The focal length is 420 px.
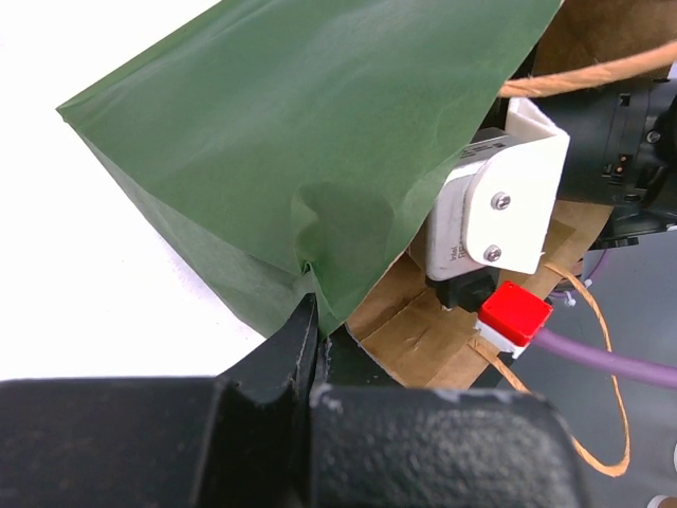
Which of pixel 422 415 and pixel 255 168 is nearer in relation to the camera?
pixel 422 415

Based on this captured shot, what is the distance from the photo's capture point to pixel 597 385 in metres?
0.505

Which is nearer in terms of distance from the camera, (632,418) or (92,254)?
(92,254)

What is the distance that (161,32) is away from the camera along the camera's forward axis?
355 millimetres

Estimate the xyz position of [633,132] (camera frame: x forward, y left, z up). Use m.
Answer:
(0.161, -0.116, 0.049)

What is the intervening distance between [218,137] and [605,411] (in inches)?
21.99

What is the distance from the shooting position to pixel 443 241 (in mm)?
132

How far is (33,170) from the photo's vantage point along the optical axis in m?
0.310

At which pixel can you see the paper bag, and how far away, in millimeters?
(317, 127), 155 millimeters

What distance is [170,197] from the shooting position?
171 millimetres

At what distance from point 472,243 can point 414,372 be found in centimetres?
9.8

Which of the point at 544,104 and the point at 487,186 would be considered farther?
the point at 544,104

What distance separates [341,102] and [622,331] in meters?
0.543

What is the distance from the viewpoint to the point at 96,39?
1.101ft

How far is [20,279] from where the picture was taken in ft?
0.985

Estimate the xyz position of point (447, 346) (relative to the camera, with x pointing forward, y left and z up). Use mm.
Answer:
(216, -58, -45)

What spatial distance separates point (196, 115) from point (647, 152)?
19.6cm

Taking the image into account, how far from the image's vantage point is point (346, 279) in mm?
120
